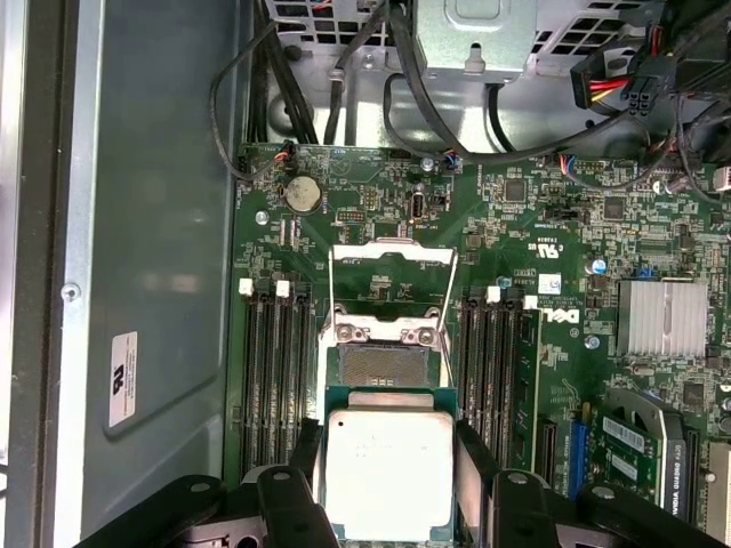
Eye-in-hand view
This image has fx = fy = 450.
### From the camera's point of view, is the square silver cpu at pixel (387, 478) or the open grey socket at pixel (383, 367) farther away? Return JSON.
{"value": "open grey socket"}

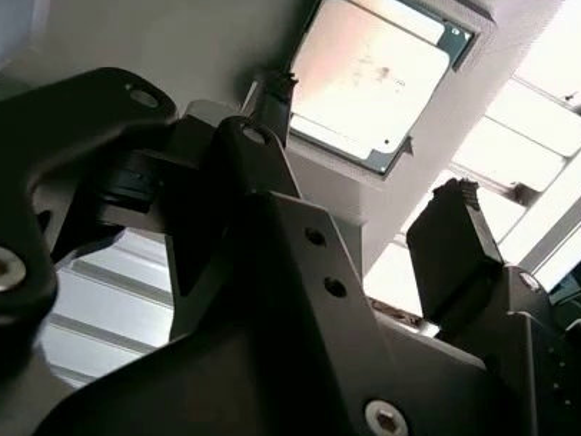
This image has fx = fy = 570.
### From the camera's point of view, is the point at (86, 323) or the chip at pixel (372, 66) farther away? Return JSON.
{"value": "point at (86, 323)"}

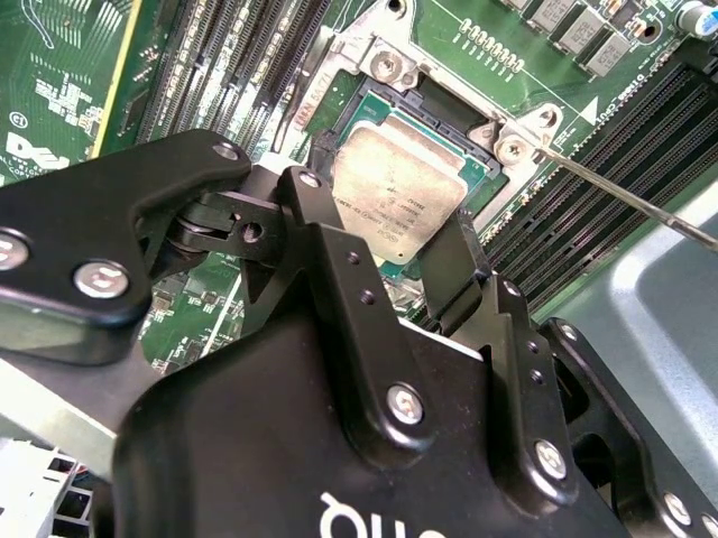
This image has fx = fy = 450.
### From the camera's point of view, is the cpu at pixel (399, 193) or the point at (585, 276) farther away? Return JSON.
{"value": "point at (585, 276)"}

